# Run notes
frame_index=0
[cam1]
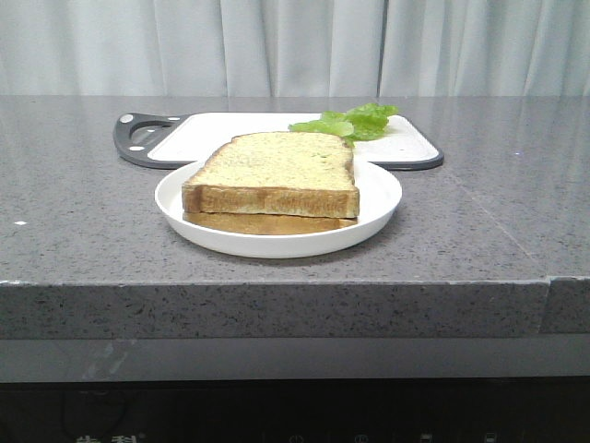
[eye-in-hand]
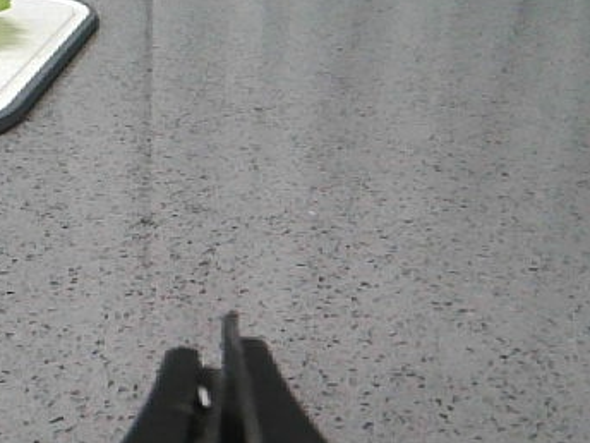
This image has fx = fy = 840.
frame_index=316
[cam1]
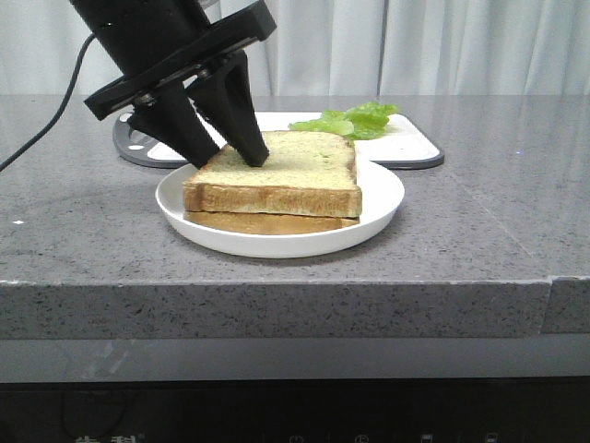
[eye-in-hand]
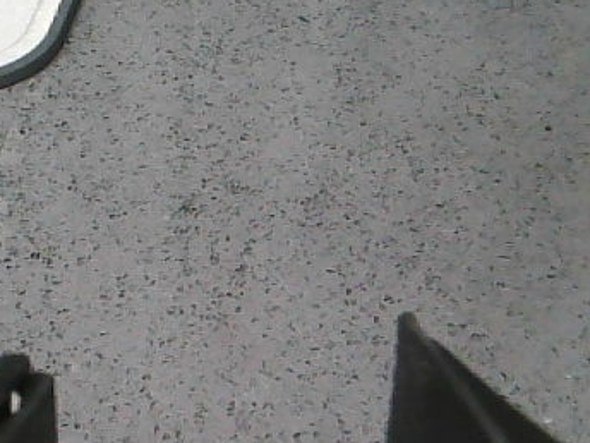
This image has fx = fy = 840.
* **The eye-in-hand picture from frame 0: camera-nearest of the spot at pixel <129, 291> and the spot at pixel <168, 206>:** The spot at pixel <129, 291>.
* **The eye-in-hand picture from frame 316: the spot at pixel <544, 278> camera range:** 34 cm.
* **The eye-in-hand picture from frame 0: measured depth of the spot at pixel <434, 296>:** 30 cm.
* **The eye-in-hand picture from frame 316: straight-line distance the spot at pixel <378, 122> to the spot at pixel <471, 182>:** 5 cm.
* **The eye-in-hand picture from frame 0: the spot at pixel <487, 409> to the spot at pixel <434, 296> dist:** 6 cm.
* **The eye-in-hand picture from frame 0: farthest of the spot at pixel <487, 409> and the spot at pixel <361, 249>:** The spot at pixel <361, 249>.
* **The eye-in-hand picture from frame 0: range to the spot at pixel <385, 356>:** 27 cm.
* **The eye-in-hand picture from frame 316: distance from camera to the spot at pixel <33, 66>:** 37 cm.
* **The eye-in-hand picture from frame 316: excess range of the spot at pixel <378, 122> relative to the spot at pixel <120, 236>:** 5 cm.
